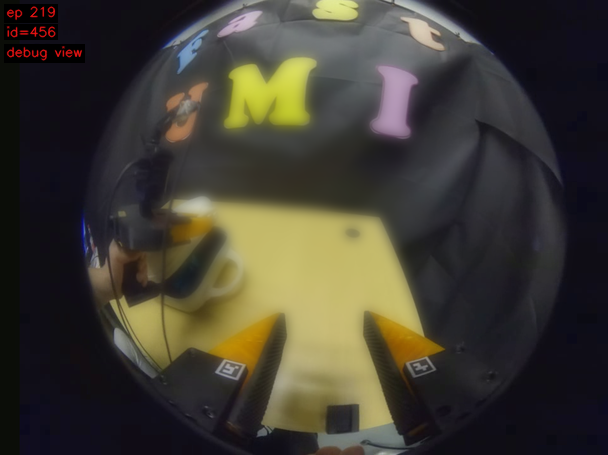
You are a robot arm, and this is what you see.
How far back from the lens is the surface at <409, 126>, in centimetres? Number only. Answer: 62.7
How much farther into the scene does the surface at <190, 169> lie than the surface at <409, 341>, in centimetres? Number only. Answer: 65.5
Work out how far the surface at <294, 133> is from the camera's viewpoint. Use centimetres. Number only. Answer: 70.9
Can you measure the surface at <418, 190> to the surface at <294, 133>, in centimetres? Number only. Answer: 55.7
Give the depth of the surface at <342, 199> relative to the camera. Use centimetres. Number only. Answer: 83.2
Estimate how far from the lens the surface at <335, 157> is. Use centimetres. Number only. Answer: 73.9
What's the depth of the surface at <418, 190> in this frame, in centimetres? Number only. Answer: 76.4
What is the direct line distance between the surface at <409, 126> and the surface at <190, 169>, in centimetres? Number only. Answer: 87.6
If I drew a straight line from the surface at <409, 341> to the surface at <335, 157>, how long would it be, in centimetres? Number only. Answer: 75.1
